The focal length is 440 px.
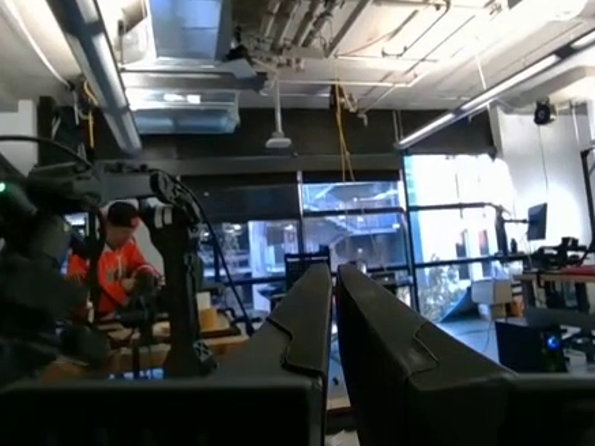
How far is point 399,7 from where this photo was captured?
11.743 ft

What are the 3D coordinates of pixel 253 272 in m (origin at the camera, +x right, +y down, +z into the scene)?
(-0.506, 0.574, 5.156)

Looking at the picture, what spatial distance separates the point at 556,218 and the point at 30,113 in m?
5.351

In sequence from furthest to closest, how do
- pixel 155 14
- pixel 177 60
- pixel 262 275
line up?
pixel 262 275 > pixel 177 60 > pixel 155 14

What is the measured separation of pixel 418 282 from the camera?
17.647 ft

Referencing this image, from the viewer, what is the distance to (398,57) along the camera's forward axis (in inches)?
169.81

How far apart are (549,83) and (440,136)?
4.418 feet

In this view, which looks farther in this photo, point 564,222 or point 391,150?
point 391,150

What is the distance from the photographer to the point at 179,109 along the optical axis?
4697mm

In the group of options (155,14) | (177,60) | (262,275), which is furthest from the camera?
(262,275)

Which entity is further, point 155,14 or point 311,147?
point 311,147

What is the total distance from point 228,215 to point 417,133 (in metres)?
2.519

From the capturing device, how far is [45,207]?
451 mm

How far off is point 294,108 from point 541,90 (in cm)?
281.1

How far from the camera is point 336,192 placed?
541.6 centimetres

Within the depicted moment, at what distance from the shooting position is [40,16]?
321.4 centimetres

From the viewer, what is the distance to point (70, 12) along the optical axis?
260.8cm

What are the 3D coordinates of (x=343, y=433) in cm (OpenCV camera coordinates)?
(7.9, 36.0, 76.0)

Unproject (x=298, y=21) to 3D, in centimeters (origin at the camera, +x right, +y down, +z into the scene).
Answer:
(1.1, -167.8, 361.9)

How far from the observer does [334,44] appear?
3.944m

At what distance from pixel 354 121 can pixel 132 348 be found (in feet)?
14.290

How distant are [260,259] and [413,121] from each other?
8.519ft

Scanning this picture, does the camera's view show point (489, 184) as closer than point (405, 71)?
No
